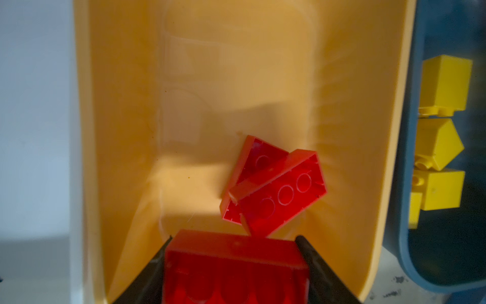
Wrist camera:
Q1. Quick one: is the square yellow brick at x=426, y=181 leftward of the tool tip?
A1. No.

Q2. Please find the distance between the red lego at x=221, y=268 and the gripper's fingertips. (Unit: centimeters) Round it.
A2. From the fingertips, the distance to the red lego at x=221, y=268 comes to 3 centimeters.

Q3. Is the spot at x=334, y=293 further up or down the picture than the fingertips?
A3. In the picture, the spot at x=334, y=293 appears further down.

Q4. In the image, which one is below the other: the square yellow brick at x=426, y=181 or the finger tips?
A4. The finger tips appear below the square yellow brick at x=426, y=181 in the image.

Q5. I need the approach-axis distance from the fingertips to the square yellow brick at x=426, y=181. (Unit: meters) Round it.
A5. The forward offset of the square yellow brick at x=426, y=181 from the gripper's fingertips along the gripper's pointing direction is 0.06 meters.

